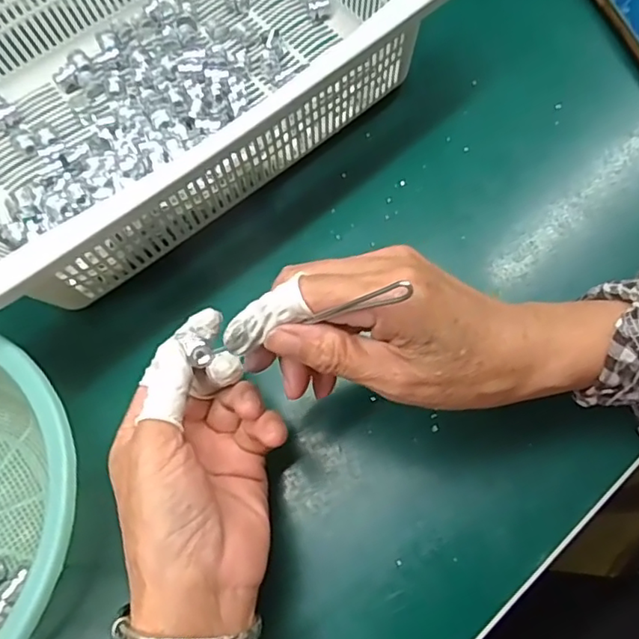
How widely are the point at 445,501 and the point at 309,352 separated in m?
0.118

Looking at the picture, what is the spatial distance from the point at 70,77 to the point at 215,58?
0.101m

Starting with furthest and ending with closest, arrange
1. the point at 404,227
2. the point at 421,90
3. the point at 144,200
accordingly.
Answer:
the point at 421,90, the point at 404,227, the point at 144,200

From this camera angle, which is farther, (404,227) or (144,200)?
(404,227)

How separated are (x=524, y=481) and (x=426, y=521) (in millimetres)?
54

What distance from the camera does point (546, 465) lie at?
0.282 m

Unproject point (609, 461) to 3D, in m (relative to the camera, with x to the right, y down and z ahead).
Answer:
(0.148, 0.072, 0.277)

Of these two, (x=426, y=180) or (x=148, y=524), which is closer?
(x=148, y=524)

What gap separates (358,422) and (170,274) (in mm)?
149

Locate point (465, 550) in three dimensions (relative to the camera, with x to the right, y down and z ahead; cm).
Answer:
(7.2, 11.3, 27.2)

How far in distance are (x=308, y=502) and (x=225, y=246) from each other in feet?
0.540

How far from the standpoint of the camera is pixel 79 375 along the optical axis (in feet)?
1.149

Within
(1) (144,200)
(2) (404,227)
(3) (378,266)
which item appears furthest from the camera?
(2) (404,227)

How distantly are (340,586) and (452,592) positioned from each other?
0.054 meters

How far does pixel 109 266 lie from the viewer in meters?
0.325

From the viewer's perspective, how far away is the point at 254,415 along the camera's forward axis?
0.260 meters

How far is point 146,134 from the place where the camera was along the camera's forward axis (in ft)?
1.232

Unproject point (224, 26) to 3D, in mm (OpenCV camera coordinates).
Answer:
(-67, -211, 429)

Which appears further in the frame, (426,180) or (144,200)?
(426,180)

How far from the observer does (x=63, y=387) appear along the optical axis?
34.6cm

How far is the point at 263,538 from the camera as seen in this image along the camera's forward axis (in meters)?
0.253

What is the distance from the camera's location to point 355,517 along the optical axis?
0.287 metres

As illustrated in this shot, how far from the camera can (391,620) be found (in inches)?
10.43
